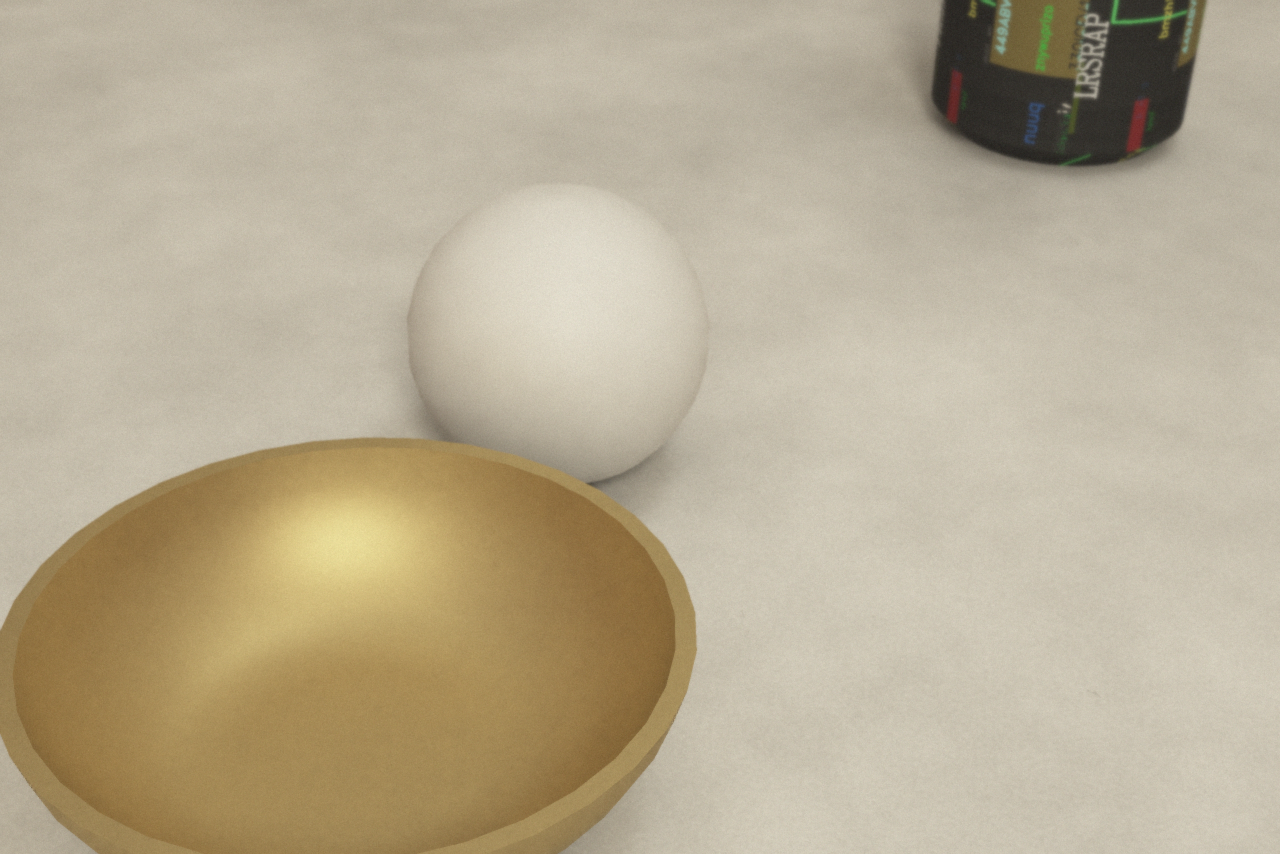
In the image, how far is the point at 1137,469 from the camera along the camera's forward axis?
13.79 inches

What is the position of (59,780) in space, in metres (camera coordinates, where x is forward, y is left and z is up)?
(0.244, 0.077, -0.047)

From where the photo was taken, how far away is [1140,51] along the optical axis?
0.446m

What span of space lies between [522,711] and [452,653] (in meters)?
0.018

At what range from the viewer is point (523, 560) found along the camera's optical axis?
0.296 meters

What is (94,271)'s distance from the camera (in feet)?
1.337

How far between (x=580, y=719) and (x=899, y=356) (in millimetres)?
138

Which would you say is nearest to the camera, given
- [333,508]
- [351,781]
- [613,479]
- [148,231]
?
[351,781]

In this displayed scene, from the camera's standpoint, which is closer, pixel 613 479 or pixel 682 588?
pixel 682 588

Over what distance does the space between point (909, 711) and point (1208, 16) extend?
34.6 centimetres

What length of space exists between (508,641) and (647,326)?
0.193ft

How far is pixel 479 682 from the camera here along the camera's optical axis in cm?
28.8

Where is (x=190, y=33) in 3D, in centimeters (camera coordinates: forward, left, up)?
(53.0, 12.9, 11.3)

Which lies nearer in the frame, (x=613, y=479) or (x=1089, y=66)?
(x=613, y=479)

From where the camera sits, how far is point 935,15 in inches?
21.94

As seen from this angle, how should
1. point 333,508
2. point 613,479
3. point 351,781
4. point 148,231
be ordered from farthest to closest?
point 148,231 → point 613,479 → point 333,508 → point 351,781

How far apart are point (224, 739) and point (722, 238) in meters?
0.195

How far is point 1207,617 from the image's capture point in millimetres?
312

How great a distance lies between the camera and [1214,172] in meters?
0.466

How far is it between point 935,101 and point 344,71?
162 millimetres

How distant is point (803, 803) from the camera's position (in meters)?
0.273

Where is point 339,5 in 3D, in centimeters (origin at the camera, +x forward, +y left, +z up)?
(55.3, 9.0, 12.6)
